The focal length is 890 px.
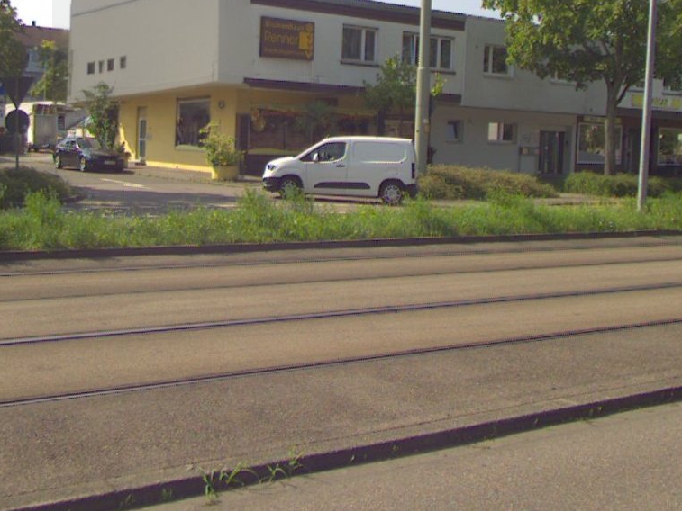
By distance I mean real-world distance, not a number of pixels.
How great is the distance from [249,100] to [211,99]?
203 cm

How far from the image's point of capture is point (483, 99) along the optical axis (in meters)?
40.0

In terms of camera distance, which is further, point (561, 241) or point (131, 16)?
point (131, 16)

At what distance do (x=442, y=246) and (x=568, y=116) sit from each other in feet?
117

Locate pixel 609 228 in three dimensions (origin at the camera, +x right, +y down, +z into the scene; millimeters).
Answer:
(4904, -532, 17314)

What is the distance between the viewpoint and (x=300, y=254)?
38.2ft

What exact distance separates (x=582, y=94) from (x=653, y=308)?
1447 inches

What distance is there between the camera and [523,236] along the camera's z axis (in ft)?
50.1

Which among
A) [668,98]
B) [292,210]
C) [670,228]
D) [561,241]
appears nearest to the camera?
[292,210]

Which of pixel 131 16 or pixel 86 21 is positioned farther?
pixel 86 21

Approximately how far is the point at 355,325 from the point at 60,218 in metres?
4.85

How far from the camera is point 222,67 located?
31.6 metres

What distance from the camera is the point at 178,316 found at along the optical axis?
23.6 feet

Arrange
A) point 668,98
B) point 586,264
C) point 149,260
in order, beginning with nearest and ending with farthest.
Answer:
1. point 149,260
2. point 586,264
3. point 668,98

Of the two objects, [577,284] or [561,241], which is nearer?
[577,284]

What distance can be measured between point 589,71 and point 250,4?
1448 cm

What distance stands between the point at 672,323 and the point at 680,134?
48.3m

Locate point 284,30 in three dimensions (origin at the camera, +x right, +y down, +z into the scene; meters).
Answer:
(-2.14, -8.13, 32.82)

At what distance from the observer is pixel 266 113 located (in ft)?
137

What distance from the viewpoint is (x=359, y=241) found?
1298 centimetres

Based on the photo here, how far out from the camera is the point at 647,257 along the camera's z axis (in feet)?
43.3

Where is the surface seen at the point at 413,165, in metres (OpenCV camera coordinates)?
(1.90, -2.34, 24.26)

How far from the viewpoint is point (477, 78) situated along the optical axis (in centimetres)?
3966
